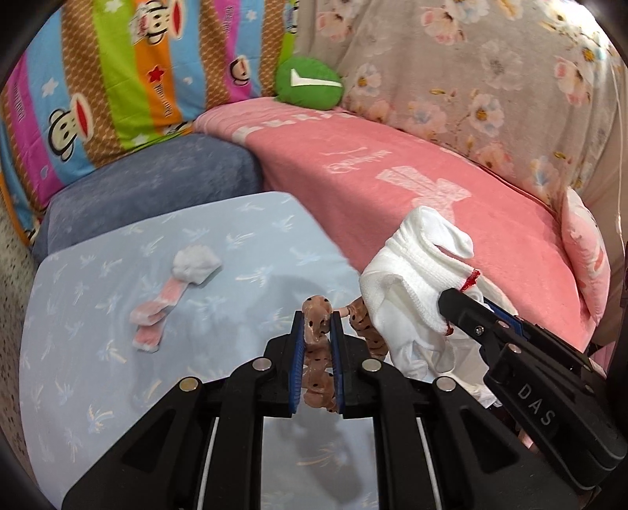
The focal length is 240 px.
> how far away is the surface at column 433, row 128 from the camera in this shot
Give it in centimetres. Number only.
85.0
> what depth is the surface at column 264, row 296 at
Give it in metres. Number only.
0.320
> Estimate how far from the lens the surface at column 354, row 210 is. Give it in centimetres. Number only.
51.8
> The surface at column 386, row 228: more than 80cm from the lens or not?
No
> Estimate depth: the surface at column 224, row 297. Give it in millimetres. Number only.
307
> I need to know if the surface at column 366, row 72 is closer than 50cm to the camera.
No
